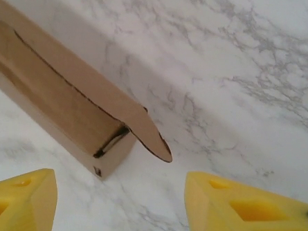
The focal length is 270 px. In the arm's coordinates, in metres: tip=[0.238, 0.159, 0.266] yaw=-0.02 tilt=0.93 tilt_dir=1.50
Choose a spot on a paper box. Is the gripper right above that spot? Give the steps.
Paper box: pixel (23, 62)
Where the gripper would land: (105, 212)
Offset right in the picture ≈ -0.069 m
Offset up in the picture ≈ 0.095 m
Picture right, in the arm's axes = (cos(yaw), sin(yaw)) = (cos(-0.02), sin(-0.02)) = (1.000, -0.020)
Picture up, in the arm's axes = (-sin(yaw), cos(yaw)) = (0.020, 1.000)
Move = offset right * picture right + offset up * picture up = -0.069 * (1.000, -0.020) + 0.095 * (0.020, 1.000) = (-0.067, 0.096) m
Goal = tip + move = (0.238, 0.159) + (-0.067, 0.096) = (0.171, 0.255) m
Length of the move = sqrt((-0.067)^2 + 0.096^2) = 0.117 m
Lined up (within 0.02 m)? 0.117 >= 0.02, so no
